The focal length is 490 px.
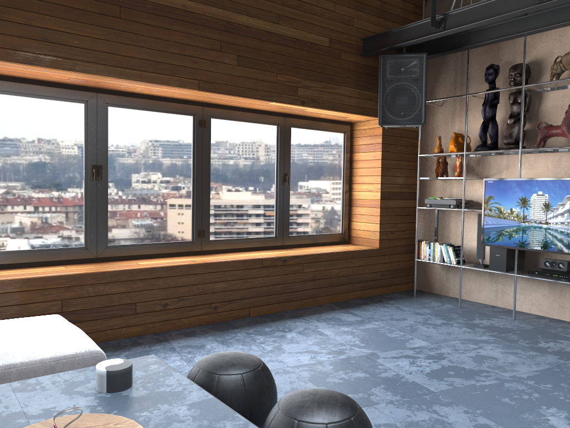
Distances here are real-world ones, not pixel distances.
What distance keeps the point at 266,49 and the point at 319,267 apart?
2145 millimetres

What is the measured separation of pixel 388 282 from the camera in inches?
220

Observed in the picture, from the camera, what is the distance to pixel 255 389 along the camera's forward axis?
194 cm

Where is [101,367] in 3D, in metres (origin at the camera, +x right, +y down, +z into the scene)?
(-0.66, 0.56, 1.78)

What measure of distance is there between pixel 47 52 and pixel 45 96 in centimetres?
52

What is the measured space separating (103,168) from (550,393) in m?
3.57

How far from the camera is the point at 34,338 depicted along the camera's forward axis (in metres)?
2.28

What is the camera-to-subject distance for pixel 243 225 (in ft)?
16.2

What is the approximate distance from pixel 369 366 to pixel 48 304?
224cm

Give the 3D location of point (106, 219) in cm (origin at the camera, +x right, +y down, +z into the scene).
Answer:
(-149, 5, 411)

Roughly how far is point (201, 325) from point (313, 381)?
147 centimetres

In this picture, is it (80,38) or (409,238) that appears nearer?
(80,38)

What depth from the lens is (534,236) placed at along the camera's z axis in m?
4.29

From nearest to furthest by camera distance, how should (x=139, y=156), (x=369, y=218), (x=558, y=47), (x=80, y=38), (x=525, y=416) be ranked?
(x=525, y=416), (x=80, y=38), (x=139, y=156), (x=558, y=47), (x=369, y=218)

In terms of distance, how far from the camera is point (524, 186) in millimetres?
4348

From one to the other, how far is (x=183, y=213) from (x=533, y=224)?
3.10 meters

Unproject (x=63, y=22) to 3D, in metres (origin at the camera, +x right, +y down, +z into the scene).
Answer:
(-1.53, -1.31, 3.41)

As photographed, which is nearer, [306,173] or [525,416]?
[525,416]

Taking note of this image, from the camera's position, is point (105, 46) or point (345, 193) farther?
point (345, 193)

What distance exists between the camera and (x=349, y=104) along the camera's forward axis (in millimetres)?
5095

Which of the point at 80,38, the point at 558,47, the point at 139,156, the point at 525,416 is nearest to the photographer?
the point at 525,416

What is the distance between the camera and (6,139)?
3.65 meters

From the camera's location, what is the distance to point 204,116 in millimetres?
4599
